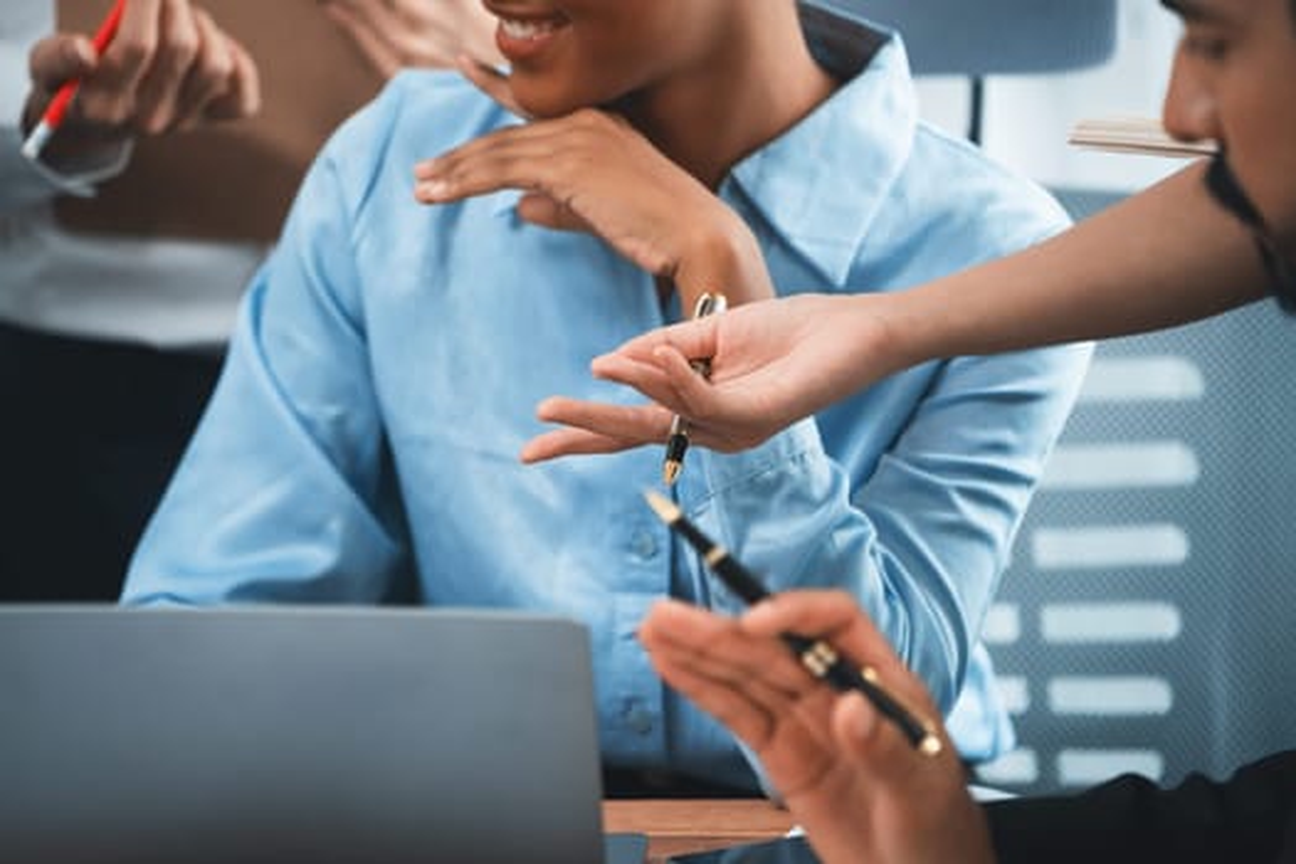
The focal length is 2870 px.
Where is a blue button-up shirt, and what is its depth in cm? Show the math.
Location: (527, 317)
Endpoints: (201, 428), (1075, 391)
Size in the image = √((1075 − 201)² + (428 − 391)²) = 875 px
True size ≈ 44.7 cm
Distance = focal length × true size / size in the image = 2870 × 44.7 / 875 = 146.6 cm
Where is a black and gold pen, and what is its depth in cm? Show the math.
Location: (796, 643)
Endpoints: (645, 494), (939, 751)
Size in the image = √((939 − 645)² + (751 − 494)²) = 390 px
True size ≈ 14.5 cm
Distance = focal length × true size / size in the image = 2870 × 14.5 / 390 = 106.7 cm
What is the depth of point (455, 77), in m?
1.481
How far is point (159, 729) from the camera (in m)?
1.095
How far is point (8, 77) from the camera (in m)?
1.505
